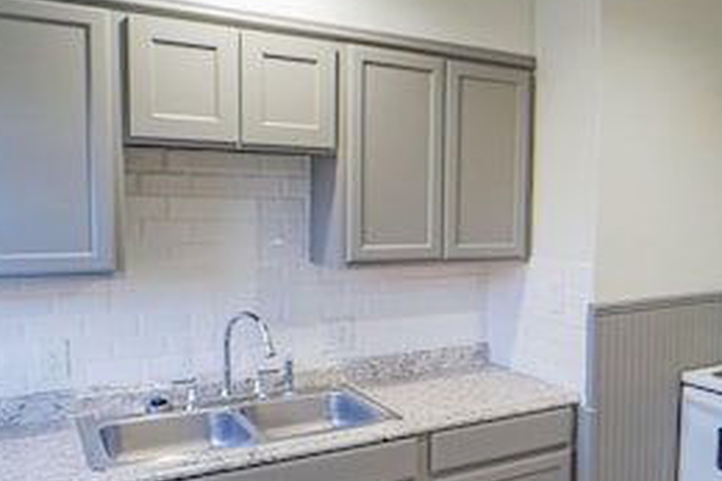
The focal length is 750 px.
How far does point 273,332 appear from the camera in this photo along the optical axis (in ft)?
9.76

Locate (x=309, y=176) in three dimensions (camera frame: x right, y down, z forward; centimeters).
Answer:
(-16, -24, 299)

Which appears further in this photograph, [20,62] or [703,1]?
[703,1]

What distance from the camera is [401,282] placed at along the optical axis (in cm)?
316

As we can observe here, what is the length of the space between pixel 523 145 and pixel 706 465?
150 centimetres

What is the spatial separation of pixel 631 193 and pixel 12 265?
79.4 inches

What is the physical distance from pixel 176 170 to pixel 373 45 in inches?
31.7

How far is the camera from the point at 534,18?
3.01m

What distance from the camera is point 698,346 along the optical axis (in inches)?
115

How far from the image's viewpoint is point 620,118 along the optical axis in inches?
106

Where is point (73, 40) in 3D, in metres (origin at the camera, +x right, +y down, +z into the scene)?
(-0.77, -0.57, 2.43)

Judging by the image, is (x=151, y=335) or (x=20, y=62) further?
(x=151, y=335)

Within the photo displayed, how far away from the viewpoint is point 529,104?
2974 mm

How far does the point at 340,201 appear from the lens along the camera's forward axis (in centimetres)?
274

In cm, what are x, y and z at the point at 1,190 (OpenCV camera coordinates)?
(-93, -14, 240)

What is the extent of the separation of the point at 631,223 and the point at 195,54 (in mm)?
1630

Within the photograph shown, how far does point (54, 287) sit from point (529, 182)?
1680 millimetres

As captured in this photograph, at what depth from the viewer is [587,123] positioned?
2.72 m

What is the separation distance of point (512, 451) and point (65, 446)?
4.54ft

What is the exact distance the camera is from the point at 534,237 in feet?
9.81
